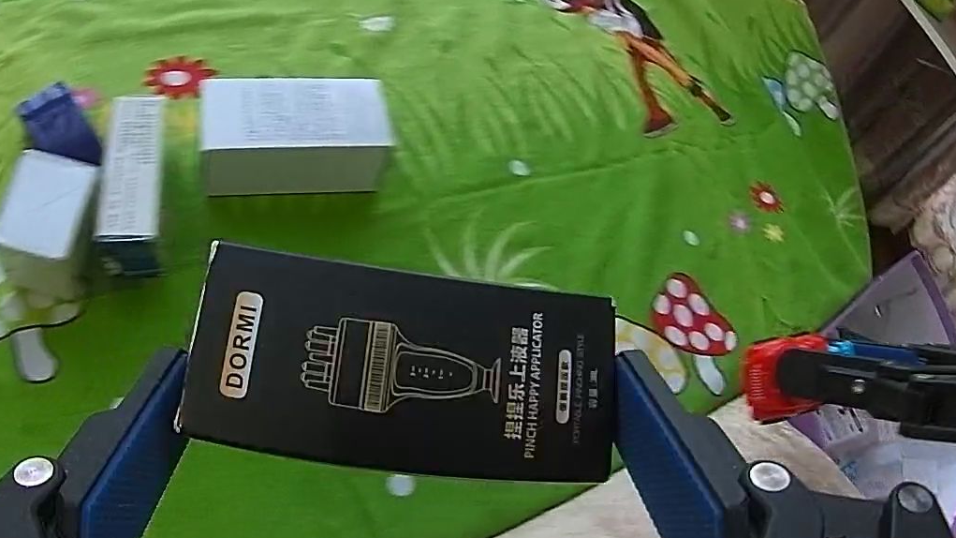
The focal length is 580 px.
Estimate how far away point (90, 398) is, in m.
0.193
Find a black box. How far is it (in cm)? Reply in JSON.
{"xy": [402, 362], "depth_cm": 10.2}
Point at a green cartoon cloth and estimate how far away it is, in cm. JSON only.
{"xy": [409, 18], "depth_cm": 36.3}
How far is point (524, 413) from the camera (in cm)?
10.0
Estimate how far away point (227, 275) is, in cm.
10.5
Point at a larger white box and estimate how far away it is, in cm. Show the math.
Pixel: (297, 138)
Opposite edges: (199, 138), (392, 133)
Size in pixels = √((392 − 199)² + (138 − 133)²) = 193 px
True size ≈ 8.4 cm
Distance from the camera = focal length × true size ÷ size in pixels = 580 × 8.4 ÷ 193 = 25.2 cm
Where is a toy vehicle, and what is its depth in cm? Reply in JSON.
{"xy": [759, 383], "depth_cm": 19.2}
